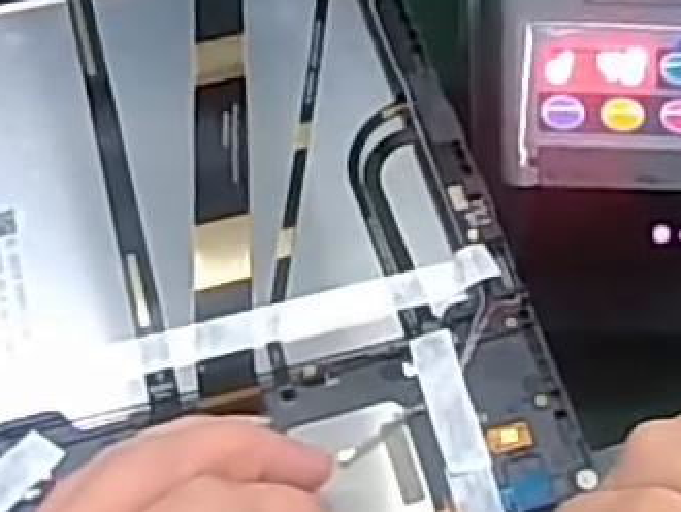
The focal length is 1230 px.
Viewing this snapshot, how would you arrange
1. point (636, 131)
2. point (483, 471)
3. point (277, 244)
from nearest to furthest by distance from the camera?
1. point (483, 471)
2. point (277, 244)
3. point (636, 131)

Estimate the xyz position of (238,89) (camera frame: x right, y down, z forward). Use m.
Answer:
(-0.028, -0.045, 0.339)

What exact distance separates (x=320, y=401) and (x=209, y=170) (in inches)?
2.85

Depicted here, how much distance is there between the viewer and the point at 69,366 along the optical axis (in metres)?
0.295

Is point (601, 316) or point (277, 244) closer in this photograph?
point (277, 244)

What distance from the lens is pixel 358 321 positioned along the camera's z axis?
29.9 cm

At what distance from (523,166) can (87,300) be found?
0.124 metres

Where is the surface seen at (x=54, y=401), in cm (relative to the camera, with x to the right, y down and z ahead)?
(-6.5, 3.3, 28.9)

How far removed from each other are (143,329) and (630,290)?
149mm

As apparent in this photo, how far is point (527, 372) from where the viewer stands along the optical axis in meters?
0.287

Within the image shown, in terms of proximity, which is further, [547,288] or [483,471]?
[547,288]

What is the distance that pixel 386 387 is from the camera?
28.8cm

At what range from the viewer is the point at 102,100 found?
338 millimetres

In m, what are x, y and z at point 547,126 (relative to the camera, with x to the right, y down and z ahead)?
(0.058, -0.036, 0.344)

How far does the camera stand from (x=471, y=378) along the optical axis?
286mm

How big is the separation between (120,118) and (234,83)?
1.25 inches

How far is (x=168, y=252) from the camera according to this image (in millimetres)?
311

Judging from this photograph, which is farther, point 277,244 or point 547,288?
point 547,288

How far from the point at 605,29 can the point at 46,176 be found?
16.0 centimetres

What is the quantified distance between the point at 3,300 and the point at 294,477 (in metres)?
0.096

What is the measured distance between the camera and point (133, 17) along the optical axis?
1.161 ft

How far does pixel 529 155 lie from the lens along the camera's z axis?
34.3cm

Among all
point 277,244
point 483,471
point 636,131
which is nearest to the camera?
point 483,471
